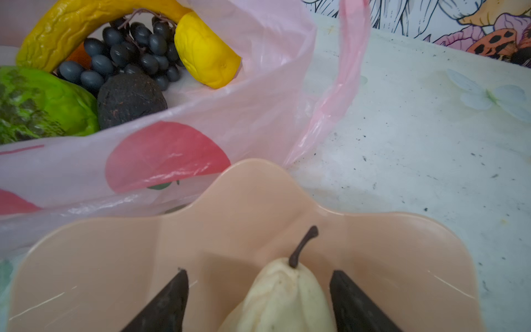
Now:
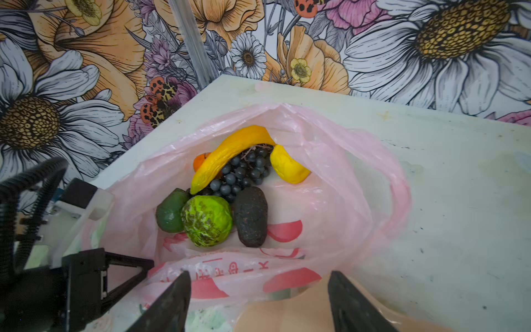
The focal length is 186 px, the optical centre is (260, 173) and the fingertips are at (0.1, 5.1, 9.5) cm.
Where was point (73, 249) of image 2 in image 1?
out of view
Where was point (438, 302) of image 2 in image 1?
[380, 211]
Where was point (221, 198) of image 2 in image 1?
[77, 85]
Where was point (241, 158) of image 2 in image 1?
[125, 35]
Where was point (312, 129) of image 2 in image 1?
out of view
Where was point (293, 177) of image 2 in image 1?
[208, 69]
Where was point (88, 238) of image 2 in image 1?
out of view
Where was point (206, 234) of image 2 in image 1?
[26, 131]
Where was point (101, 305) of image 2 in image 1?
out of view
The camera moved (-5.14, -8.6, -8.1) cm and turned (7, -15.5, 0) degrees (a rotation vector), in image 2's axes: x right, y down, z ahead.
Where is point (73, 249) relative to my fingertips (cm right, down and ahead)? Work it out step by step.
Match in image 1: out of view, so can't triangulate
Depth by eye ≈ 18.9 cm
Right of the camera ≈ -19.0 cm
Down from the camera ≈ 7.2 cm
Offset = (right, down, depth) - fingertips = (-19.0, 7.2, 18.9) - (0.1, 5.1, 9.5) = (-19.1, 2.1, 9.4) cm
Between the fingers? no
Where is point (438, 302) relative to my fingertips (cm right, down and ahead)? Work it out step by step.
Match in image 1: (380, 211)
Lens distortion: small, but non-square pixels can throw off triangulation
Depth by eye ≈ 20.9 cm
Right of the camera ≈ 20.1 cm
Down from the camera ≈ 13.6 cm
Offset = (right, down, depth) - fingertips = (20.1, 13.6, 20.9) - (0.1, 5.1, 9.5) = (20.0, 8.5, 11.4) cm
Between the fingers? no
